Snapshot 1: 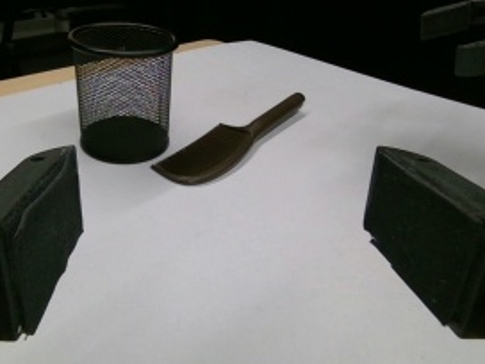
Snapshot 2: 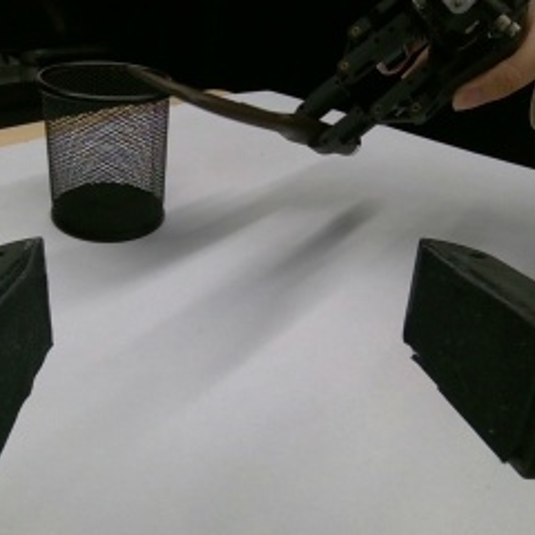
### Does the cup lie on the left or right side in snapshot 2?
left

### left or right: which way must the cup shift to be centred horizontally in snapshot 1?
right

